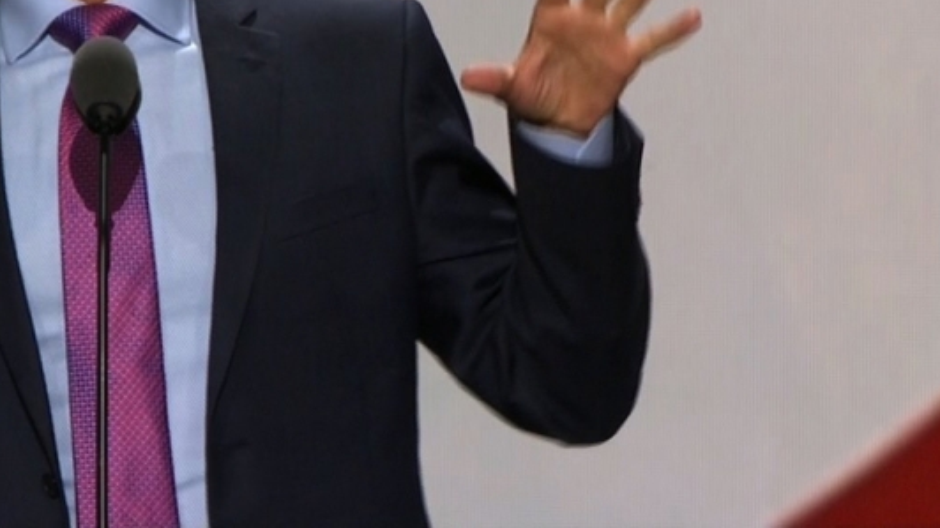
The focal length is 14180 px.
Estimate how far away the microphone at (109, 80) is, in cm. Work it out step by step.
Edge pixels: (105, 36), (105, 138)
Real size parallel to the image plane ≈ 6.2 cm
Size in the image = 138 − 36 = 102 px
Depth = focal length × real size ÷ size in the image = 14180 × 6.2 ÷ 102 = 861.9 cm
